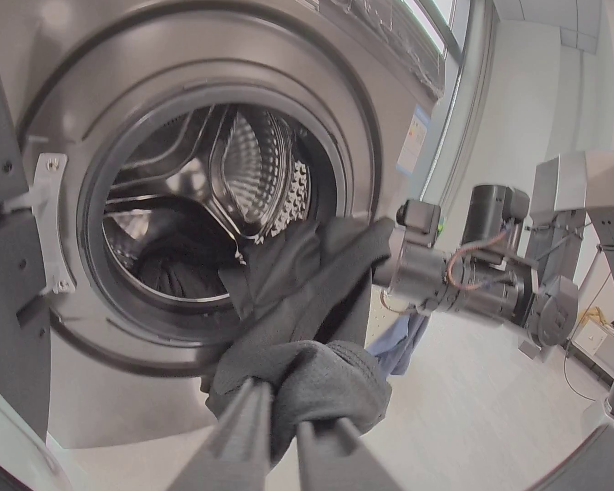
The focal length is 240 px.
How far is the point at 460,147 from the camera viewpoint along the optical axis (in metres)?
1.767

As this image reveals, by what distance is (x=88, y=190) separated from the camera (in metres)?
0.139

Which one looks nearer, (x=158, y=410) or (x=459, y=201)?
(x=158, y=410)

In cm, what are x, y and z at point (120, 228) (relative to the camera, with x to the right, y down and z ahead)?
(-39.6, -3.7, 40.9)

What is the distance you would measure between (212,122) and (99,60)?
1.132 ft

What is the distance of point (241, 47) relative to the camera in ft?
0.538

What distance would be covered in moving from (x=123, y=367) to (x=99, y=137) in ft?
0.884

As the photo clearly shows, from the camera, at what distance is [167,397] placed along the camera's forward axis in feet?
0.964

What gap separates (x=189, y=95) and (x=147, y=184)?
327 millimetres

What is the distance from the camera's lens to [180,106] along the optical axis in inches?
6.10

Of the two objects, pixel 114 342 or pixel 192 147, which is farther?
pixel 192 147

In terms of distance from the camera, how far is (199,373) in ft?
1.018

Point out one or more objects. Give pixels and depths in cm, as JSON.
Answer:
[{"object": "blue cloth", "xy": [398, 343], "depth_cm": 64.1}]

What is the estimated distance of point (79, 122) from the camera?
0.115 m

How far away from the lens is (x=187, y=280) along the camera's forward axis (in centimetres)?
44.1

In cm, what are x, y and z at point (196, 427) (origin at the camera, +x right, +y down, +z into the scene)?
(-22.3, 39.2, 39.0)

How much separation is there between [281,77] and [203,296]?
41.0 cm

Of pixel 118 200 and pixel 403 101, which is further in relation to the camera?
pixel 118 200
